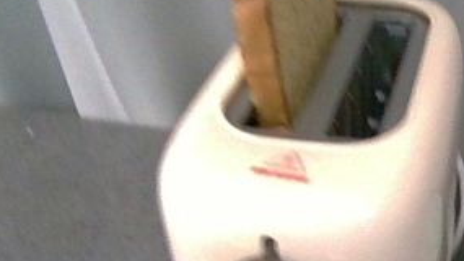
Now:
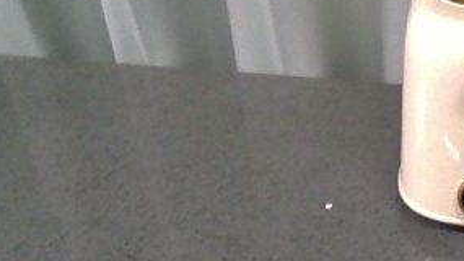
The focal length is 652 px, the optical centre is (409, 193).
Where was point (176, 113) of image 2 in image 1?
out of view
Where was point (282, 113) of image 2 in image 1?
[109, 184]
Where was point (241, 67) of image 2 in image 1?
[81, 108]
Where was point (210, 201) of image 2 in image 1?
out of view
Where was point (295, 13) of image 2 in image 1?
[130, 53]
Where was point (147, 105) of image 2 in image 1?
out of view
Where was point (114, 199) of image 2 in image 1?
out of view
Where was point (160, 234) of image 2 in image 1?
out of view
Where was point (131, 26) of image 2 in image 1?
out of view
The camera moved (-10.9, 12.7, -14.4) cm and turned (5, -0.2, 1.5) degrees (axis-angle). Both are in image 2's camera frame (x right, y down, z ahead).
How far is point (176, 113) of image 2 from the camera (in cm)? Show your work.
Match in image 1: out of view, so can't triangulate
Depth by eye: about 66.2 cm
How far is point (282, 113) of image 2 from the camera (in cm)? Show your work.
Match in image 1: (109, 184)
Lens distortion: small
With the camera's turn undone = (109, 184) rotated by (-5, 0.2, -1.5) degrees = (111, 249)
Shift in x = 111 - 282 = -171 px
Pixels from centre = 111 - 409 = -298 px
Depth = (focal length * move right - pixels from centre * move ahead) / shift = (652 * (-10.9) - (-298) * (-14.4)) / (-171) = (-7106.8 - 4291.2) / (-171) = -11398 / (-171) = 66.7 cm
